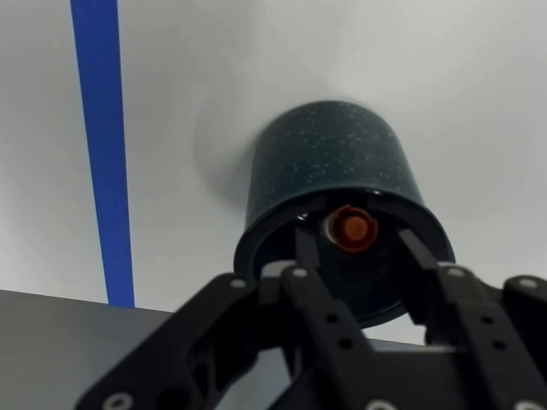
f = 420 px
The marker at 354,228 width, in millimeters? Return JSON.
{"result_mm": 20}

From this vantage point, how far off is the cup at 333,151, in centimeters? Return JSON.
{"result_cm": 19.5}

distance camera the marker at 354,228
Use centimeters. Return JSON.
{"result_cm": 16.0}

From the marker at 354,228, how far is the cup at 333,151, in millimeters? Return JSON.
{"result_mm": 49}

